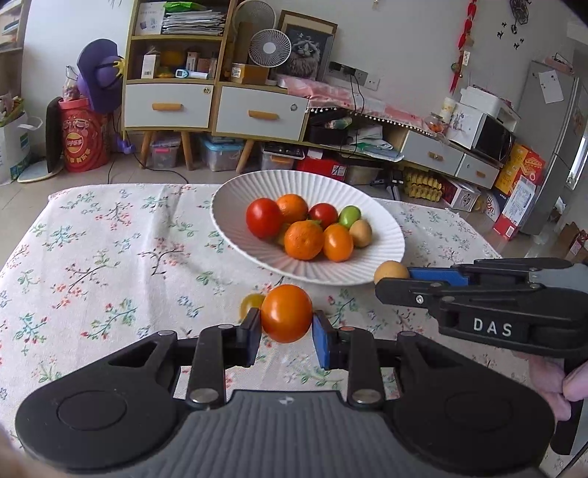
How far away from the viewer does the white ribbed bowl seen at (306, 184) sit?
Around 361 mm.
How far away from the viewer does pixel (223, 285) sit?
Around 233 mm.
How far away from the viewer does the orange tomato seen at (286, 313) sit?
Around 139 mm.
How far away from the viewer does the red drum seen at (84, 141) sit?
Around 880 mm.
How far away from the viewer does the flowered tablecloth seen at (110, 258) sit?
Around 224 mm.
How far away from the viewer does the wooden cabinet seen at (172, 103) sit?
Around 894 mm.
